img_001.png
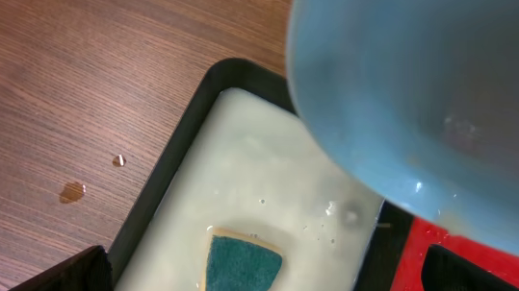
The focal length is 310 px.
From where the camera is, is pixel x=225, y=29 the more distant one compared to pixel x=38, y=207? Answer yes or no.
Yes.
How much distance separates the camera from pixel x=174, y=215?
Around 0.249 m.
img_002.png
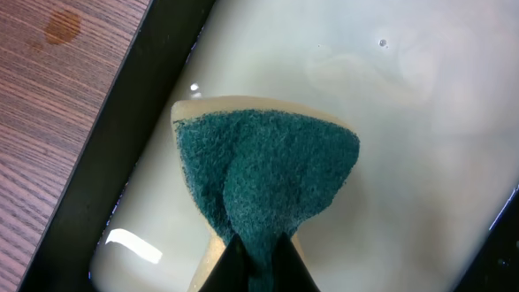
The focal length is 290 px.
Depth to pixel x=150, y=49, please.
Around 0.111 m.
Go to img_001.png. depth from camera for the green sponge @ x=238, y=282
Around 0.241 m.
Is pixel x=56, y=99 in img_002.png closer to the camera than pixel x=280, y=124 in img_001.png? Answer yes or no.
Yes.
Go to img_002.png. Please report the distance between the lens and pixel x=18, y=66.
Around 0.146 m.
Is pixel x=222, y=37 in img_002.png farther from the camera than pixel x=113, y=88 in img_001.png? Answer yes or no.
No.
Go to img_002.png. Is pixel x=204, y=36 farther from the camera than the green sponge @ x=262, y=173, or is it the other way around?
Pixel x=204, y=36.
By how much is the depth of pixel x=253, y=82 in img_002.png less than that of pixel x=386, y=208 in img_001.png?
0.118 m.
